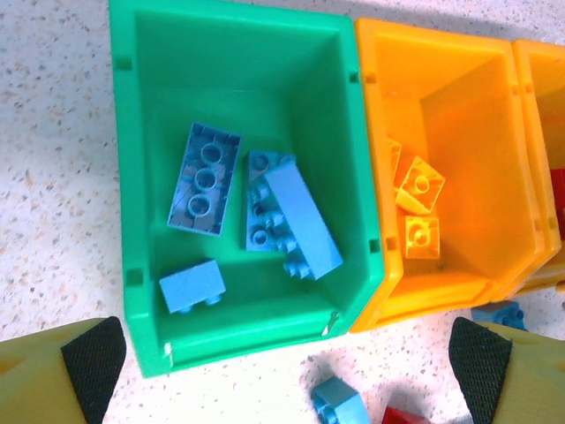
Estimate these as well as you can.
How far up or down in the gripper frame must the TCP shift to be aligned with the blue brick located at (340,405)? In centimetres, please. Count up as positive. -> -12.8
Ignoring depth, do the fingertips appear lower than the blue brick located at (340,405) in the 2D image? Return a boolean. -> false
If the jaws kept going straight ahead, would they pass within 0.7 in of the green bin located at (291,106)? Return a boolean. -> false
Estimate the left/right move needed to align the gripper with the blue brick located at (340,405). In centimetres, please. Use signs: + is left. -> -3.3
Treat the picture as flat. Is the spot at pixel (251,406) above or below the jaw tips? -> below
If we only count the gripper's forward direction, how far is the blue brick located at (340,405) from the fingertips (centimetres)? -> 6.5
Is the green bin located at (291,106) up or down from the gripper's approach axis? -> up
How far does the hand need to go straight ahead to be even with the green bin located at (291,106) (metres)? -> 0.183
